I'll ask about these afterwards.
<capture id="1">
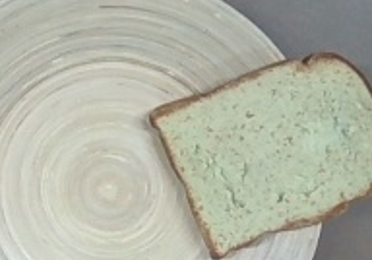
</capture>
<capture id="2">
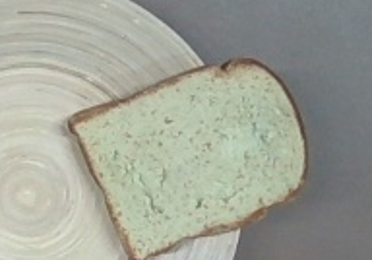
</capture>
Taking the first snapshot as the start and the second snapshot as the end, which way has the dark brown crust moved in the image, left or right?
Left.
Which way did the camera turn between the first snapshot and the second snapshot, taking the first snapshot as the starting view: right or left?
Right.
